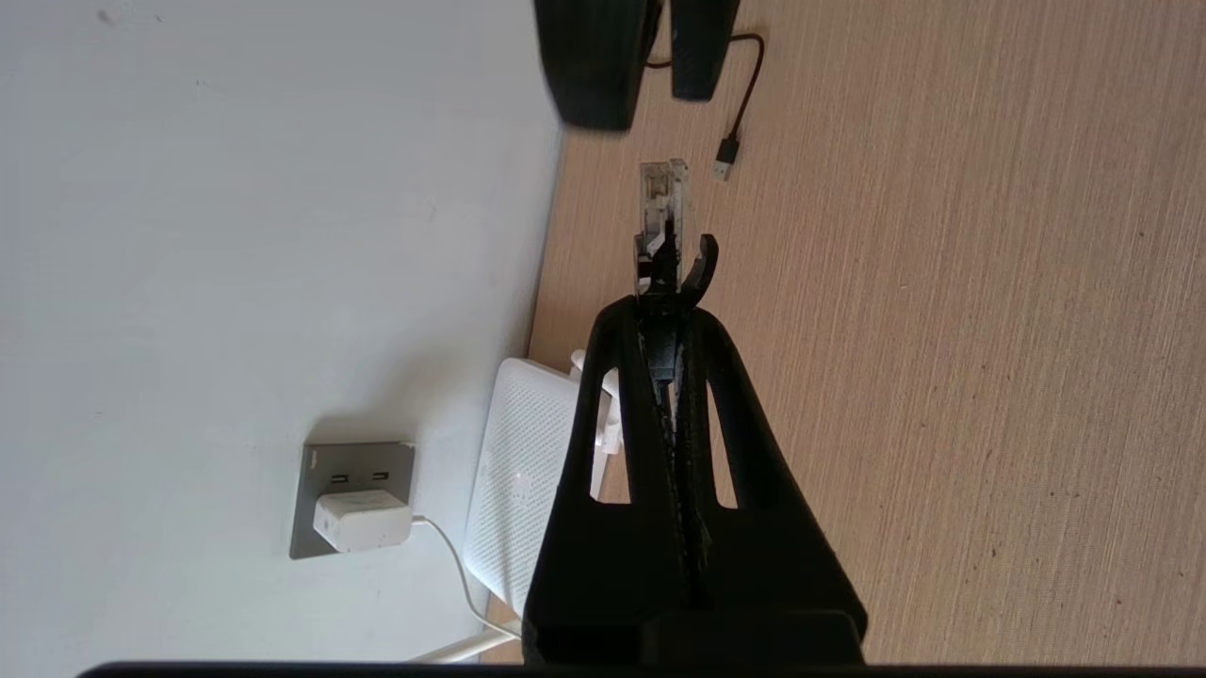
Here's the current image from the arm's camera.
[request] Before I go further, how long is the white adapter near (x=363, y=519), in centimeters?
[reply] The span of the white adapter near (x=363, y=519) along its longest direction is 7.0 cm.
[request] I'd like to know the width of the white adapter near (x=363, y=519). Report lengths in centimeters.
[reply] The white adapter near (x=363, y=519) is roughly 4.4 cm across.
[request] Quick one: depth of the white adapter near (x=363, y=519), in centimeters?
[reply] From where the picture was taken, the white adapter near (x=363, y=519) is about 44.3 cm away.
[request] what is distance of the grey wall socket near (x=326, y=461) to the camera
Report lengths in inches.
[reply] From the viewpoint of this photo, the grey wall socket near (x=326, y=461) is 17.9 in away.
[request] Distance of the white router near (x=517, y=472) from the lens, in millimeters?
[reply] The distance from the camera to the white router near (x=517, y=472) is 505 mm.
